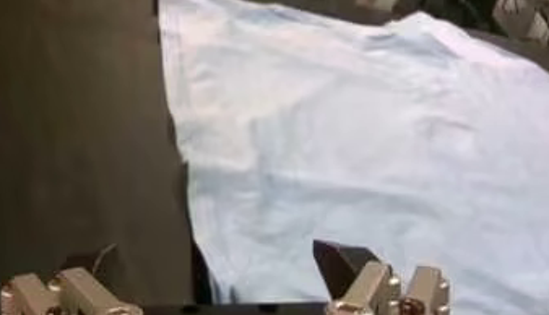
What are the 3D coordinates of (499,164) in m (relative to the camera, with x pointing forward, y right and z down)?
(0.517, 0.201, 0.006)

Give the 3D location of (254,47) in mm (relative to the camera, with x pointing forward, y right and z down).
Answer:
(549, -22, -113)

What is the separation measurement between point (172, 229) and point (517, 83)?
52.5cm

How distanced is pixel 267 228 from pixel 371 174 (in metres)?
0.123

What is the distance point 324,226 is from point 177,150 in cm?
11.6

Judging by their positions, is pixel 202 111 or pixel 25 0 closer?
pixel 202 111

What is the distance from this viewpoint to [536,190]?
50.0 centimetres

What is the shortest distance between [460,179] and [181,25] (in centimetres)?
30.0

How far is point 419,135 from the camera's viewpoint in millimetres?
514

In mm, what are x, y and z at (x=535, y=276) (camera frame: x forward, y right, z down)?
(392, 173, 80)

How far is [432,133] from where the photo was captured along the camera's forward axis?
52.2cm

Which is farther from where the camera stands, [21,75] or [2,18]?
[2,18]

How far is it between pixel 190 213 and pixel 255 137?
0.111 meters

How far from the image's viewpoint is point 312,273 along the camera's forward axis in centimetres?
33.2

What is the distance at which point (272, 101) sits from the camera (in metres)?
0.479

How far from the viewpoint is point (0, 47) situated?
409mm

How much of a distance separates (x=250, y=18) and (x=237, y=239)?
345 mm

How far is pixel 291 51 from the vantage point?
569mm

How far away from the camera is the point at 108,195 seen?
32.7cm

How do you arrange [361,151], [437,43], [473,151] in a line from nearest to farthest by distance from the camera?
[361,151]
[473,151]
[437,43]

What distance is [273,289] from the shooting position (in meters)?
0.311

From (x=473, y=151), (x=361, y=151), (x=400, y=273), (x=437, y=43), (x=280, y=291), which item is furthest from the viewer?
(x=437, y=43)
